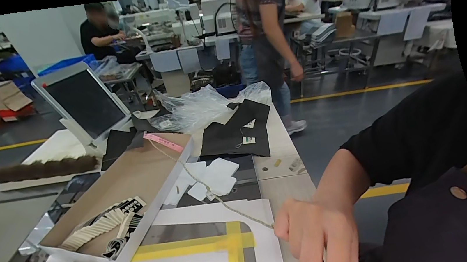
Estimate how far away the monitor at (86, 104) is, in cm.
56.4
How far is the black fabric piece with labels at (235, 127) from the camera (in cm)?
59.1
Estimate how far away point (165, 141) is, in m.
0.547
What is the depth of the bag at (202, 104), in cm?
65.6
